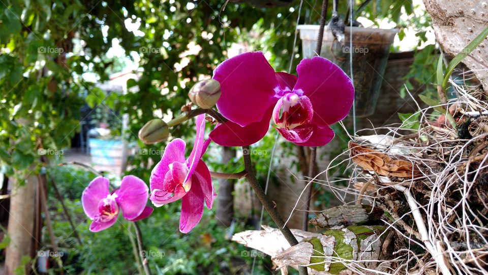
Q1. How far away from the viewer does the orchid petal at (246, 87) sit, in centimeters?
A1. 35.8

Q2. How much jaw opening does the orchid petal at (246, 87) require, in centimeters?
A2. 4.9

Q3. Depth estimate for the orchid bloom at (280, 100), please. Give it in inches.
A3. 14.4

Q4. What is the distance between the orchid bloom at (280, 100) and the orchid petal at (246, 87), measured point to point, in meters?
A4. 0.026

